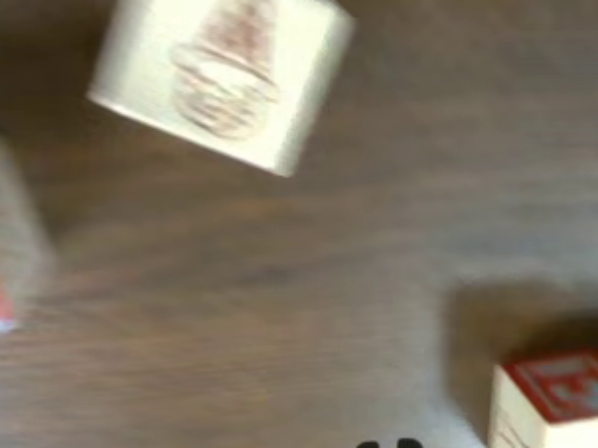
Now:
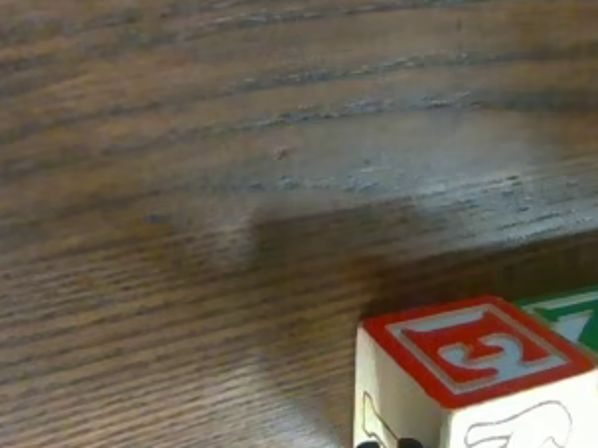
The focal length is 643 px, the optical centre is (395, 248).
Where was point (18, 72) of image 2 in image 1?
[379, 173]
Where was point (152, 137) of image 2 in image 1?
[436, 212]
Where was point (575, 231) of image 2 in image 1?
out of view
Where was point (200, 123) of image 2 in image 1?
[462, 206]
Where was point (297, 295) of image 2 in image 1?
[495, 314]
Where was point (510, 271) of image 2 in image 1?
out of view
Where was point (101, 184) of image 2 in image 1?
[404, 235]
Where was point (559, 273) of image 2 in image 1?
out of view
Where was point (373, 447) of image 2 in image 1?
on the gripper
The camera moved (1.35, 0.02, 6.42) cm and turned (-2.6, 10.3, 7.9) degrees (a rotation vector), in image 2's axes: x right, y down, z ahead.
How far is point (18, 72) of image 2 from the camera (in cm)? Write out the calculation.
Match in image 1: (379, 173)
Lens distortion: small
With the camera's turn undone = (379, 173) rotated by (2.6, -10.3, -7.9) degrees = (249, 152)
Disparity in x = 249 − 18 = 231 px
Pixels from centre = 249 − 395 = -146 px
Depth = (focal length × move right − pixels from centre × move ahead) ÷ disparity = (643 × 1.35 − (-146) × 6.42) ÷ 231 = (868.05 − (-937.32)) ÷ 231 = 1805.37 ÷ 231 = 7.8 cm
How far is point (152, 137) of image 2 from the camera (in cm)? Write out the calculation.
Match in image 1: (436, 212)
Lens distortion: small
With the camera's turn undone = (436, 212) rotated by (2.6, -10.3, -7.9) degrees = (313, 185)
Disparity in x = 313 − 152 = 161 px
Pixels from centre = 313 − 395 = -82 px
Depth = (focal length × move right − pixels from centre × move ahead) ÷ disparity = (643 × 1.35 − (-82) × 6.42) ÷ 161 = (868.05 − (-526.44)) ÷ 161 = 1394.49 ÷ 161 = 8.7 cm
